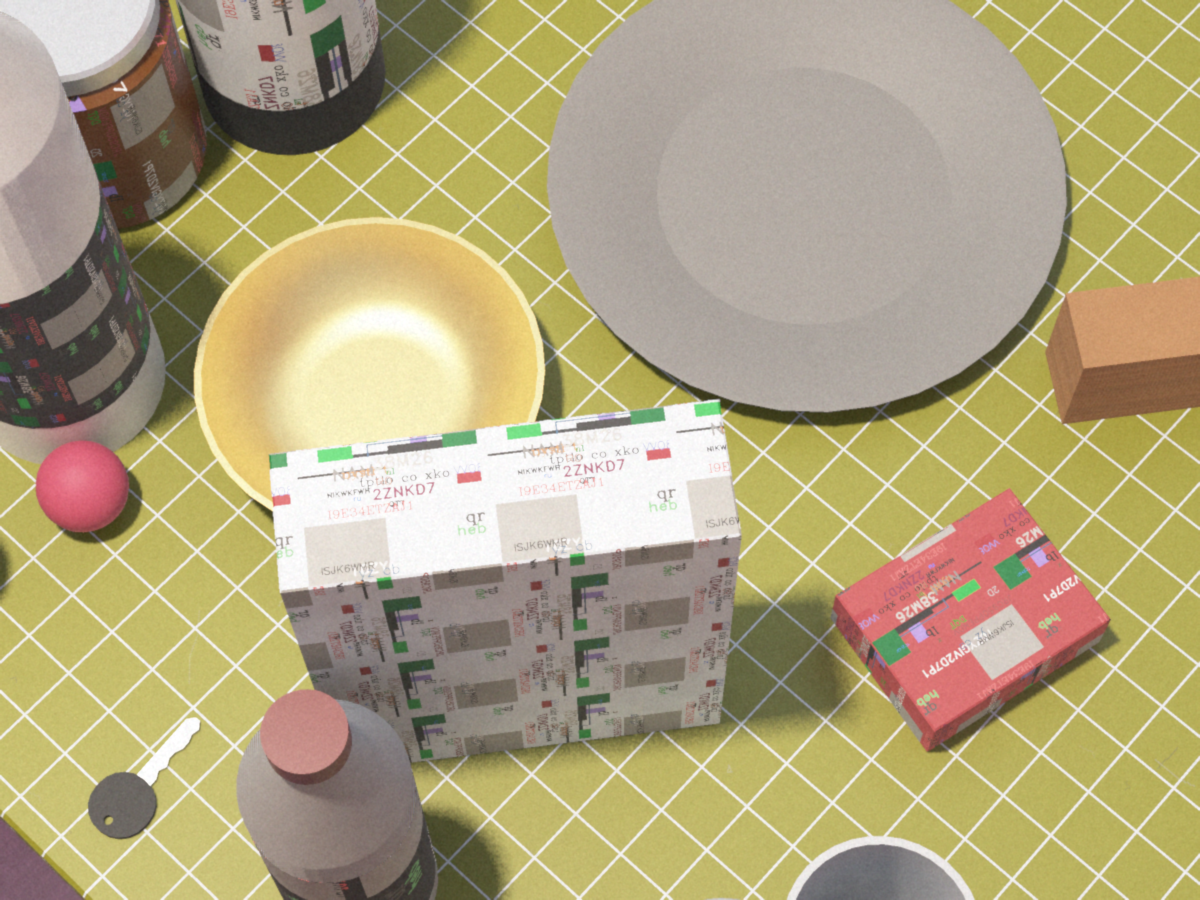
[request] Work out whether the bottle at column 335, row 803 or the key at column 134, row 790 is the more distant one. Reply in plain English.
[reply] Between the key at column 134, row 790 and the bottle at column 335, row 803, the one that lies farther from the camera is the key.
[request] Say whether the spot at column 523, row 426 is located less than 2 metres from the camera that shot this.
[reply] Yes
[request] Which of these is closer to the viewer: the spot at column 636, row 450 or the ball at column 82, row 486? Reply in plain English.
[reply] In the depth comparison of the spot at column 636, row 450 and the ball at column 82, row 486, the closer one is the spot at column 636, row 450.
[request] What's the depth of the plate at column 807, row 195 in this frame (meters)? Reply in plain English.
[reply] The range from the camera to the plate at column 807, row 195 is 1.155 metres.
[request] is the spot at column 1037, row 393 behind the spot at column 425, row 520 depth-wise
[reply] Yes
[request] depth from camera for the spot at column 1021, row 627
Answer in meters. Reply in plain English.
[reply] Measured from the camera, the spot at column 1021, row 627 is 1.041 metres away.
